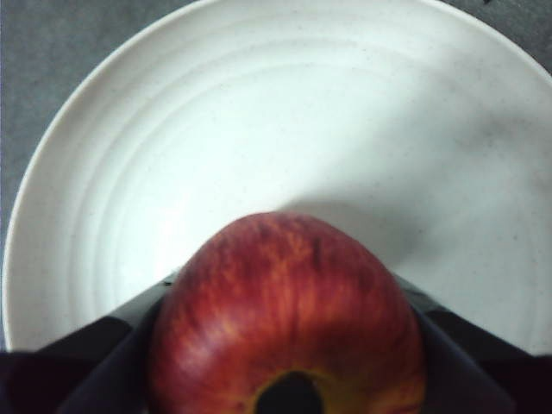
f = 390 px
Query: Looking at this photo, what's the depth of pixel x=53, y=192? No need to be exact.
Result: 0.14 m
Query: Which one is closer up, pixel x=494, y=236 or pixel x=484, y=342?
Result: pixel x=484, y=342
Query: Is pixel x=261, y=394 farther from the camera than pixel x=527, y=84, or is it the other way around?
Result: pixel x=527, y=84
